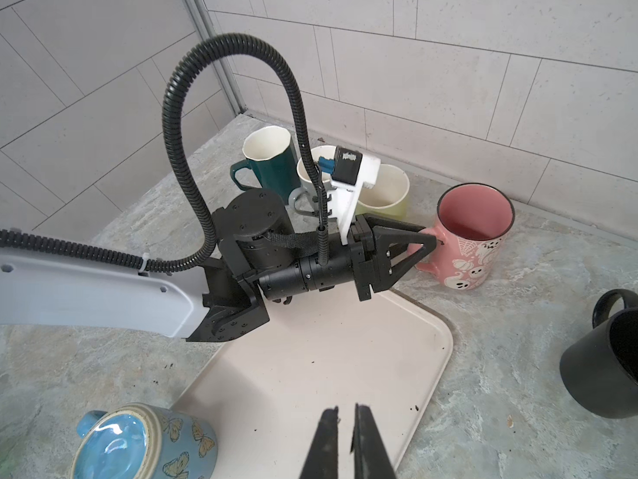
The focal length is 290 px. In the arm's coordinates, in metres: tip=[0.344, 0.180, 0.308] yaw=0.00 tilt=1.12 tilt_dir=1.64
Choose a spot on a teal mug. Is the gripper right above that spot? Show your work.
Teal mug: at (147, 452)
Spot straight below the gripper: (377, 474)
Error right in the image ≈ -0.200 m
Error up in the image ≈ 0.014 m
Image right, in the arm's axes = (cos(yaw), sin(yaw)) = (cos(0.00), sin(0.00)) = (1.000, 0.000)
Image up, in the arm's axes = (-sin(yaw), cos(yaw)) = (0.000, 1.000)
Move = error right * image right + error up * image up = -0.200 * (1.000, 0.000) + 0.014 * (0.000, 1.000) = (-0.200, 0.014) m
Target = tip + move = (0.344, 0.180) + (-0.200, 0.014) = (0.144, 0.194) m
Distance to move = sqrt((-0.200)^2 + 0.014^2) = 0.200 m
Lined up (within 0.02 m)? 0.200 >= 0.02, so no
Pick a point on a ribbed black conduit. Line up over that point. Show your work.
Ribbed black conduit: at (188, 66)
Spot straight below the gripper: (377, 474)
Error right in the image ≈ -0.066 m
Error up in the image ≈ 0.136 m
Image right, in the arm's axes = (cos(yaw), sin(yaw)) = (cos(0.00), sin(0.00)) = (1.000, 0.000)
Image up, in the arm's axes = (-sin(yaw), cos(yaw)) = (0.000, 1.000)
Move = error right * image right + error up * image up = -0.066 * (1.000, 0.000) + 0.136 * (0.000, 1.000) = (-0.066, 0.136) m
Target = tip + move = (0.344, 0.180) + (-0.066, 0.136) = (0.278, 0.316) m
Distance to move = sqrt((-0.066)^2 + 0.136^2) = 0.151 m
Lined up before moving (within 0.02 m)? 0.151 >= 0.02, so no
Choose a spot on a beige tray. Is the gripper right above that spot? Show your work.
Beige tray: at (338, 350)
Spot straight below the gripper: (377, 474)
Error right in the image ≈ -0.043 m
Error up in the image ≈ 0.130 m
Image right, in the arm's axes = (cos(yaw), sin(yaw)) = (cos(0.00), sin(0.00)) = (1.000, 0.000)
Image up, in the arm's axes = (-sin(yaw), cos(yaw)) = (0.000, 1.000)
Move = error right * image right + error up * image up = -0.043 * (1.000, 0.000) + 0.130 * (0.000, 1.000) = (-0.043, 0.130) m
Target = tip + move = (0.344, 0.180) + (-0.043, 0.130) = (0.301, 0.310) m
Distance to move = sqrt((-0.043)^2 + 0.130^2) = 0.137 m
Lined up (within 0.02 m)? 0.137 >= 0.02, so no
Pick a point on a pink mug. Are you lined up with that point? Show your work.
Pink mug: at (474, 211)
Spot straight below the gripper: (377, 474)
Error right in the image ≈ 0.153 m
Error up in the image ≈ 0.262 m
Image right, in the arm's axes = (cos(yaw), sin(yaw)) = (cos(0.00), sin(0.00)) = (1.000, 0.000)
Image up, in the arm's axes = (-sin(yaw), cos(yaw)) = (0.000, 1.000)
Move = error right * image right + error up * image up = 0.153 * (1.000, 0.000) + 0.262 * (0.000, 1.000) = (0.153, 0.262) m
Target = tip + move = (0.344, 0.180) + (0.153, 0.262) = (0.497, 0.442) m
Distance to move = sqrt(0.153^2 + 0.262^2) = 0.303 m
Lined up (within 0.02 m)? 0.303 >= 0.02, so no
